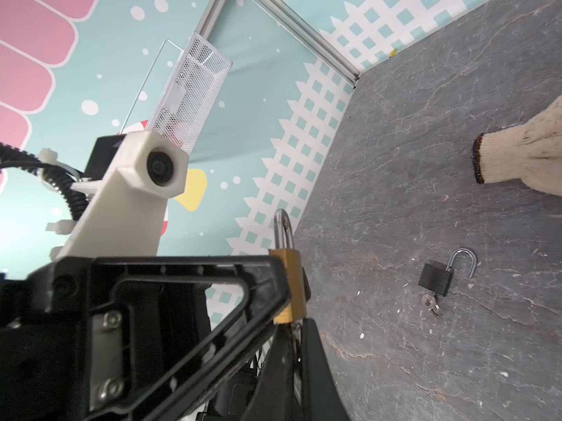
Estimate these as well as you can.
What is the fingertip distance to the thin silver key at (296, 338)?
1.1 cm

